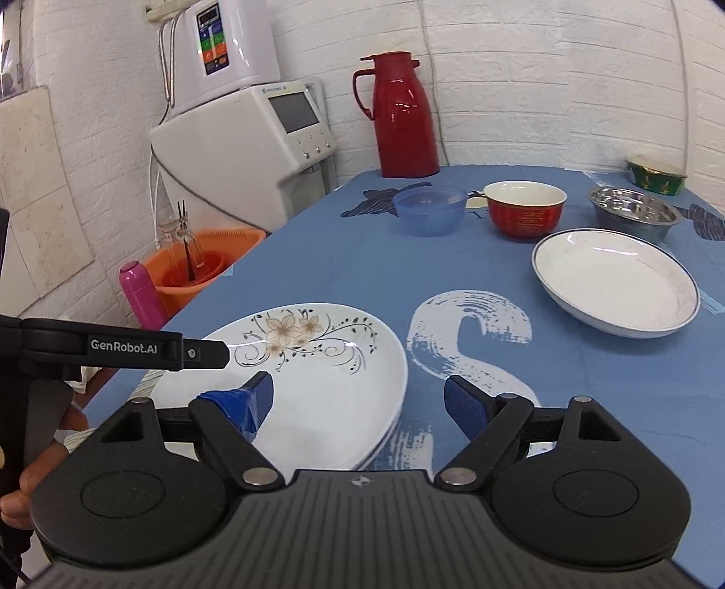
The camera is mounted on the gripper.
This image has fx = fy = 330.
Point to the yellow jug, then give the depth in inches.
No yellow jug visible
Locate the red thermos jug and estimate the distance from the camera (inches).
<403, 113>, 25.4 inches
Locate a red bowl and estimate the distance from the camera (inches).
<526, 209>, 13.0 inches
